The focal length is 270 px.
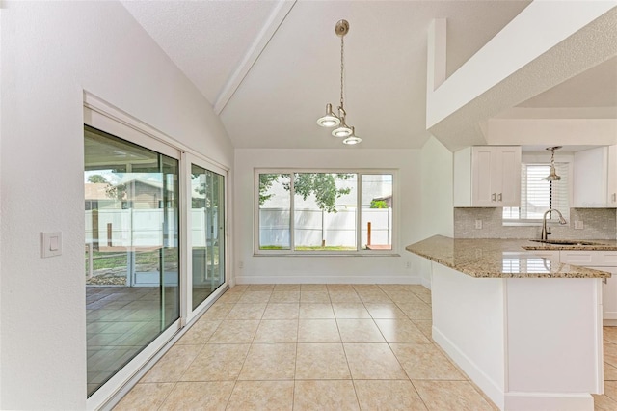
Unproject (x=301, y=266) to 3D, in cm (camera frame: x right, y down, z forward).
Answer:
(-13, 107, 477)

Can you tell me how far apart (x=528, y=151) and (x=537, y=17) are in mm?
2897

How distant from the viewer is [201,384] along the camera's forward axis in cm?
207

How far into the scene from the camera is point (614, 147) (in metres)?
3.29

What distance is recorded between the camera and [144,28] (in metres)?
2.09

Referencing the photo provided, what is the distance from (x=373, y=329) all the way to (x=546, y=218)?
290cm

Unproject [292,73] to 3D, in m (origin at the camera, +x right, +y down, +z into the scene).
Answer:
(-0.19, -1.60, 3.31)

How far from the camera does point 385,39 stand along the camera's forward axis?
2887 millimetres

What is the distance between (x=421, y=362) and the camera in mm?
2352

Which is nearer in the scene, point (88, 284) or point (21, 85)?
point (21, 85)

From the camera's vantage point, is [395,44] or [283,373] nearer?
[283,373]

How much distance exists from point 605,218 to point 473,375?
3356 millimetres

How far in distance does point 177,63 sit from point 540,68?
112 inches

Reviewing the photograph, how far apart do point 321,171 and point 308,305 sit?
2262mm

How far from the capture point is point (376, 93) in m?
3.60

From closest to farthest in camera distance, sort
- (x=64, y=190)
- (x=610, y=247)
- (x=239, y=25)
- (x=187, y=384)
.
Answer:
(x=64, y=190), (x=187, y=384), (x=239, y=25), (x=610, y=247)

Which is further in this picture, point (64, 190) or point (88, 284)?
point (88, 284)

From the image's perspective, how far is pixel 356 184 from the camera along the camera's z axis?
4875 millimetres

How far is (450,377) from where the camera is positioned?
2.14 metres

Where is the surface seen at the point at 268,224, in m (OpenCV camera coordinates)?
(-0.72, 0.34, 4.88)

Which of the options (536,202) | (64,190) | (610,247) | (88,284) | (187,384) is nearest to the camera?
(64,190)

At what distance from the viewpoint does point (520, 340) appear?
1.80 m

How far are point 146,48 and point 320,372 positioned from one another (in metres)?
2.92
